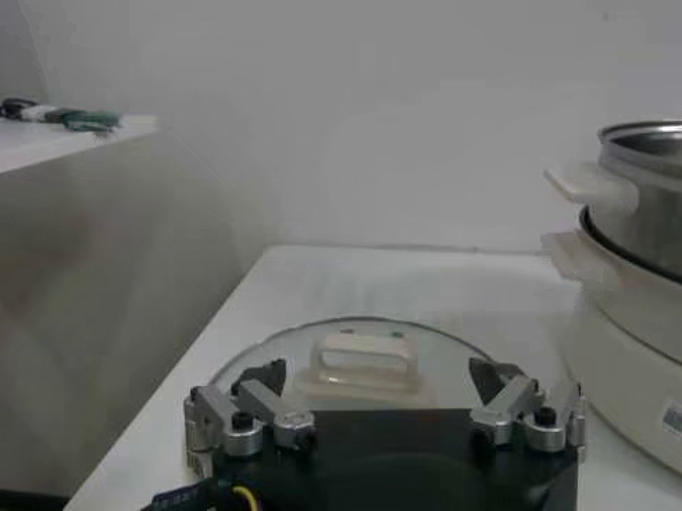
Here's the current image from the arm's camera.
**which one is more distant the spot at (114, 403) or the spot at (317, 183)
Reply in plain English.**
Looks like the spot at (114, 403).

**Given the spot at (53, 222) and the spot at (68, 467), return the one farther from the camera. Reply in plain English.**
The spot at (68, 467) is the farther one.

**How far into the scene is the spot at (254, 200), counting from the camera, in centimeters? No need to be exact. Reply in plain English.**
About 73 cm.

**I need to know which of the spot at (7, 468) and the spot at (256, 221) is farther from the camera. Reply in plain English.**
That's the spot at (7, 468).

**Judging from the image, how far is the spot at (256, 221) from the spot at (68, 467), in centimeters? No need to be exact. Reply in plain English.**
It comes to 78 cm.

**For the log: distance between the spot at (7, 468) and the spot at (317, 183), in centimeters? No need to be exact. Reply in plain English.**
Approximately 104 cm.

